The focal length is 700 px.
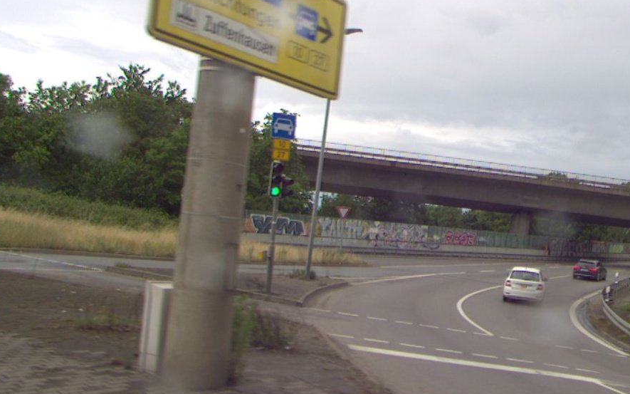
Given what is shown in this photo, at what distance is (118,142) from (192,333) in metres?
46.8

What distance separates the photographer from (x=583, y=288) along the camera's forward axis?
129ft

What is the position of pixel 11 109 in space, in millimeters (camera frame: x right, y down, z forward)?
(-18225, -4980, 47081)

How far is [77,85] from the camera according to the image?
66.1m

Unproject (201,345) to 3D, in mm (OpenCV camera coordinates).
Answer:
(-1011, 1303, 6515)

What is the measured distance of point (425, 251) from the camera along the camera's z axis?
6205 cm

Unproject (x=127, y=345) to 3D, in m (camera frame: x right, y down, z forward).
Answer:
(-2.08, 1.63, 8.24)

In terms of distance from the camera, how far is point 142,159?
5023cm

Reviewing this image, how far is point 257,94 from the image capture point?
17982 mm

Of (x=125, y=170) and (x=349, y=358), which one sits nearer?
(x=349, y=358)

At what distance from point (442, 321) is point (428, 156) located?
61.3 m

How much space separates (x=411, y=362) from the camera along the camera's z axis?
10578mm

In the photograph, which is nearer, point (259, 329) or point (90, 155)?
point (259, 329)

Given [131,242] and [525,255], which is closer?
[131,242]

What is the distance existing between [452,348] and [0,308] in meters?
7.47

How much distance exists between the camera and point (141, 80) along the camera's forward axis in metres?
58.8

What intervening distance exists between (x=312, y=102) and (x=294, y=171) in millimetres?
43182

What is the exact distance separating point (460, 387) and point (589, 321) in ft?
60.6

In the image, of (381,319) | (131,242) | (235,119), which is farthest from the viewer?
(131,242)

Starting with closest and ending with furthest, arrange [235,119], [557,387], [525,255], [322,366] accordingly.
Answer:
[322,366] < [557,387] < [235,119] < [525,255]

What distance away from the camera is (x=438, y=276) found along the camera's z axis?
122 ft

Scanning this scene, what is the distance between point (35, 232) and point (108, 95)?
3308 centimetres

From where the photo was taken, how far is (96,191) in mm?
46222
